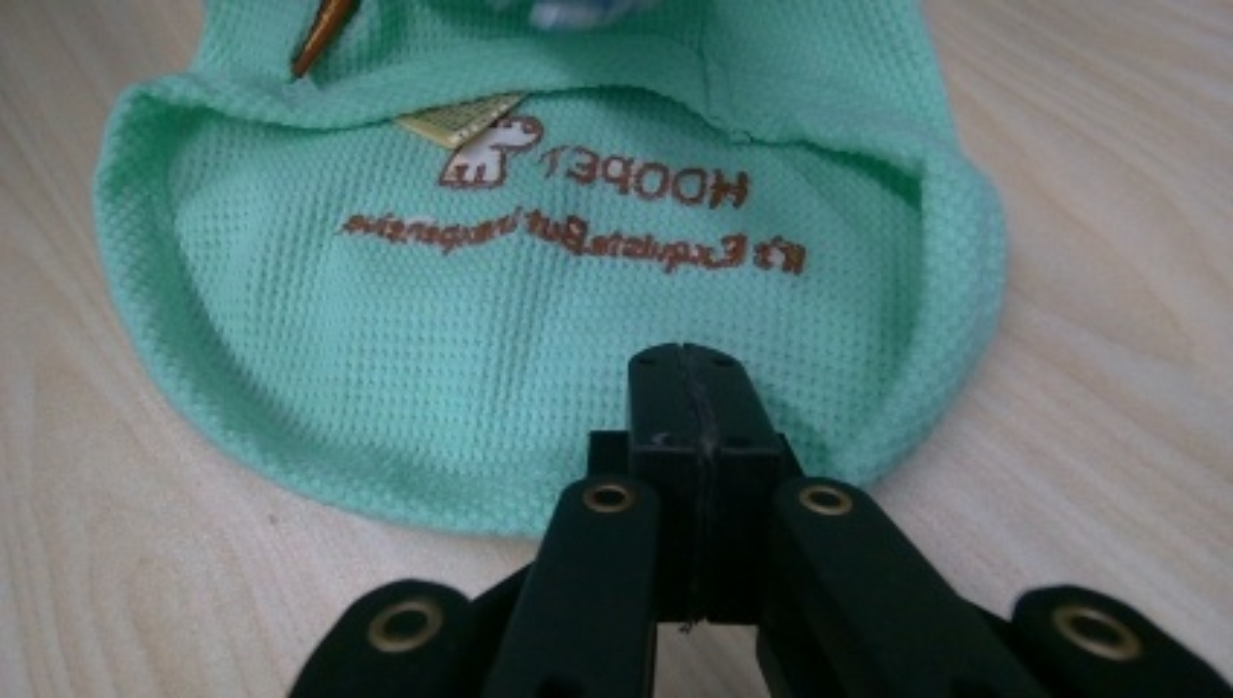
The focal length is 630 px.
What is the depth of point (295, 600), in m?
0.111
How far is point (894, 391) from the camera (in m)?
0.091
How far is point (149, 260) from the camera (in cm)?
11.5
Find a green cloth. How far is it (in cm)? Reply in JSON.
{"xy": [391, 312], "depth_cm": 10.2}
